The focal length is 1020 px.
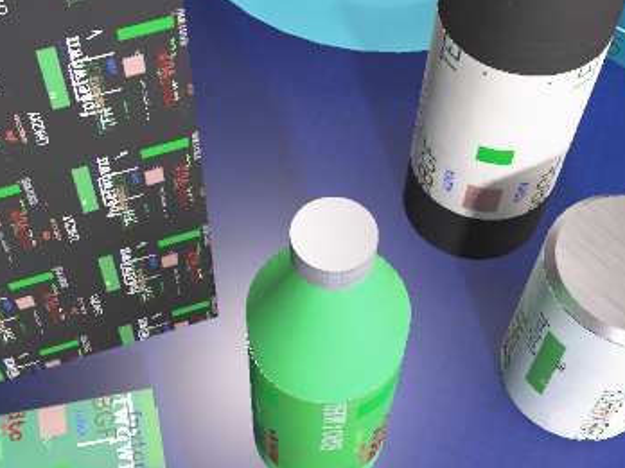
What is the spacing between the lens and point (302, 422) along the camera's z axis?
1.356ft

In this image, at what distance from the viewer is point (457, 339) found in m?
0.53

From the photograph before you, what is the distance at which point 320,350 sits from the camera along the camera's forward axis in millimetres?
371

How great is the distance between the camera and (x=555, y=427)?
0.49 meters

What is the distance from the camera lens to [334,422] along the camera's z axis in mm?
410

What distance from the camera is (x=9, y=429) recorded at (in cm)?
47.4

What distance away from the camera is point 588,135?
0.60 metres

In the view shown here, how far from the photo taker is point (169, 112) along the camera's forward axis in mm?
381
